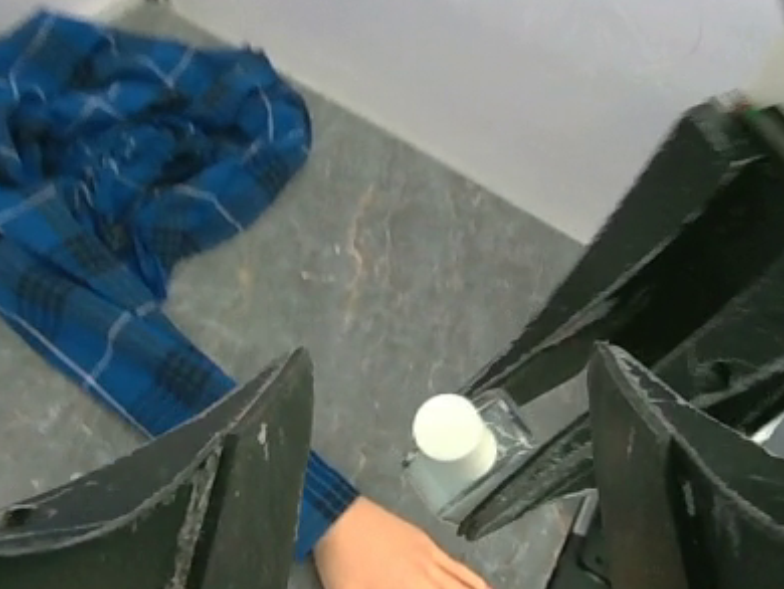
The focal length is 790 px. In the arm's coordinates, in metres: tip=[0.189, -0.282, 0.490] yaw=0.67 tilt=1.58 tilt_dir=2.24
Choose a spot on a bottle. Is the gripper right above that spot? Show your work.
Bottle: at (469, 443)
Going straight down, the gripper lands: below the picture
Gap right in the picture ≈ 0.014 m
Gap up in the picture ≈ 0.005 m
Picture right, in the arm's axes = (cos(yaw), sin(yaw)) = (cos(0.67), sin(0.67)) = (0.784, 0.621)
Picture up, in the arm's axes = (-sin(yaw), cos(yaw)) = (-0.621, 0.784)
Move = gap right × picture right + gap up × picture up = 0.014 × (0.784, 0.621) + 0.005 × (-0.621, 0.784) = (0.008, 0.013) m
Goal = tip + move = (0.189, -0.282) + (0.008, 0.013) = (0.197, -0.269) m
Length of the move = √(0.008² + 0.013²) = 0.015 m
Lined up (within 0.02 m)? 0.015 < 0.02, so yes
